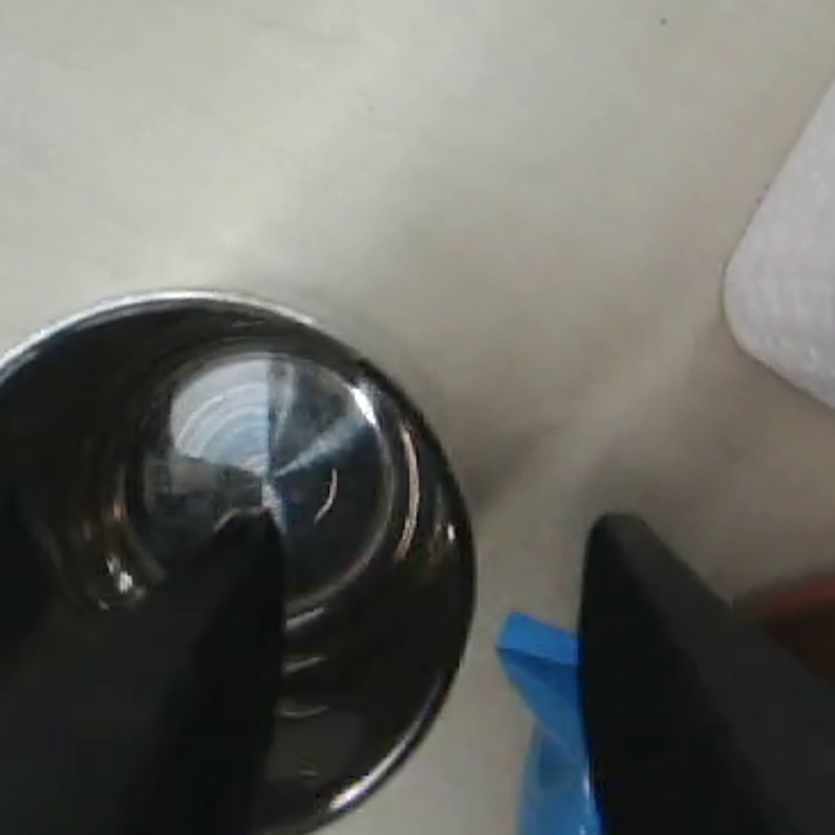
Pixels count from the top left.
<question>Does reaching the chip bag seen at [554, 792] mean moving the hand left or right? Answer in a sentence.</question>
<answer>Horizontally, the chip bag seen at [554, 792] is offset from the gripper to the right.</answer>
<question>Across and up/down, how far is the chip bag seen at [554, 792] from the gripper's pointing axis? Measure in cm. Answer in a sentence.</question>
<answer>Aligning the claw with the chip bag seen at [554, 792] in gripper coordinates takes 2.3 cm right and 6.3 cm down.</answer>
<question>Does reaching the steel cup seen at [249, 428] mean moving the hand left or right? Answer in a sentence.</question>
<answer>Horizontally, the steel cup seen at [249, 428] is offset from the gripper to the left.</answer>
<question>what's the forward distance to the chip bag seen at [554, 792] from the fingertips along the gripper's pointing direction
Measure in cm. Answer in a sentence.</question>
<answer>The chip bag seen at [554, 792] lies ahead of the gripper tips, along the gripper axis, by 4.3 cm.</answer>
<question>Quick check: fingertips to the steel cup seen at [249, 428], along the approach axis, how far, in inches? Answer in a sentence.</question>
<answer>The axial distance from the jaws to the steel cup seen at [249, 428] is 2.9 in.</answer>
